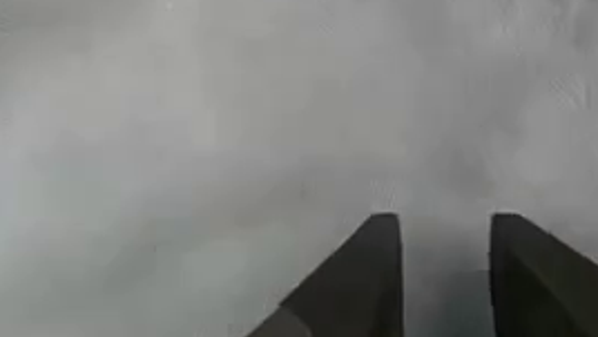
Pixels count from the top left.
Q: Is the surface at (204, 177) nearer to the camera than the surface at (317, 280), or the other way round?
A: surface at (317, 280)
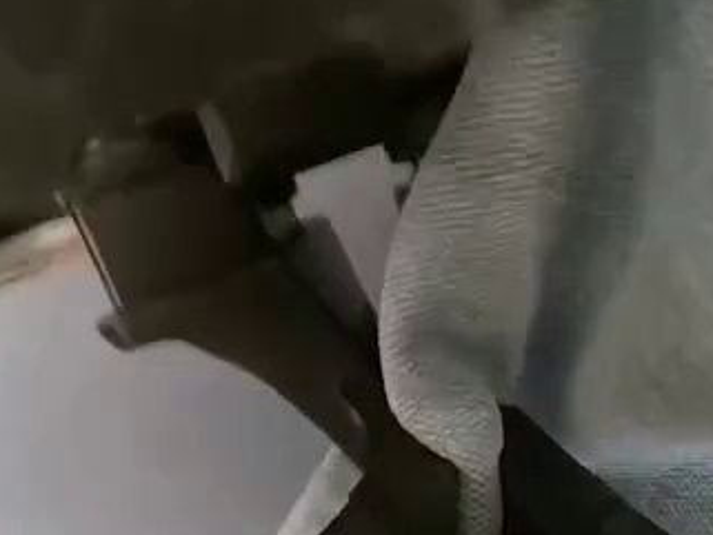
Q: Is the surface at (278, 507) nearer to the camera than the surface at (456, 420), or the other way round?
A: surface at (456, 420)
